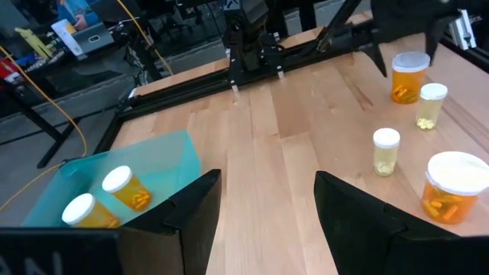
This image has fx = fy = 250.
Operator: Left or right of the claw is the small medicine bottle at pixel <386, 134>?
Robot: right
Operator: Camera view: the white cap at pixel <457, 173> left or right of the gripper?
Robot: right
Operator: How far does the hand have to reach forward to get level with the small medicine bottle at pixel <386, 134>? Measure in inches.
Robot: 6.6 inches
Operator: Give me the depth of the white cap at pixel <457, 173>. Measure in inches.
Robot: 8.6 inches
